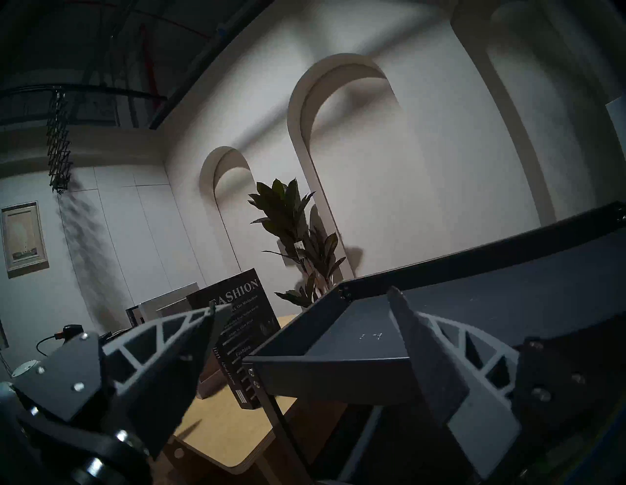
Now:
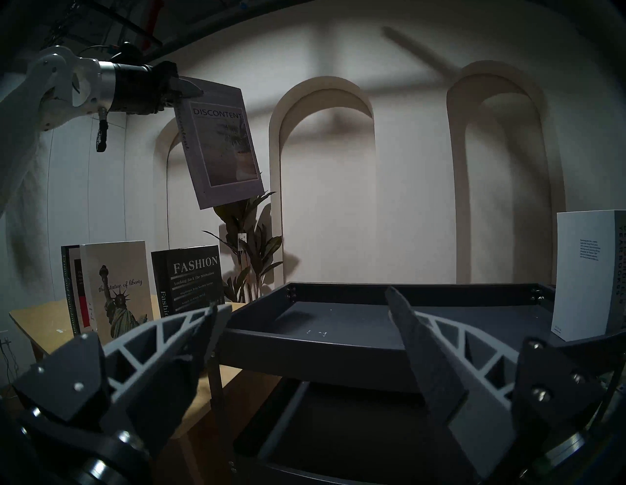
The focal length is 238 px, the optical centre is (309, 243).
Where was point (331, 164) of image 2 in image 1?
[362, 141]
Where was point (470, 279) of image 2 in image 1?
[554, 212]
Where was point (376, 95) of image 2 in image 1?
[380, 54]
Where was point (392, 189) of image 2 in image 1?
[435, 143]
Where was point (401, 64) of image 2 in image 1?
[391, 13]
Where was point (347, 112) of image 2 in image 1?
[359, 84]
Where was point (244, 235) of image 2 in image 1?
[300, 243]
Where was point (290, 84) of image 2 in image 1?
[293, 82]
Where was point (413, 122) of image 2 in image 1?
[429, 65]
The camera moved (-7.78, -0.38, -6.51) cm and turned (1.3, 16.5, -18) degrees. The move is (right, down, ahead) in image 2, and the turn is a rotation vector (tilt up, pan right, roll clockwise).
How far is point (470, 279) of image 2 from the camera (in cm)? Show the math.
Match in image 1: (554, 212)
Lens distortion: too large to triangulate
Depth by eye ≈ 161.6 cm
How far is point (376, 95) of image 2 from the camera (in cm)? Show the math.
Match in image 1: (380, 54)
Lens distortion: too large to triangulate
Depth by eye ≈ 156.4 cm
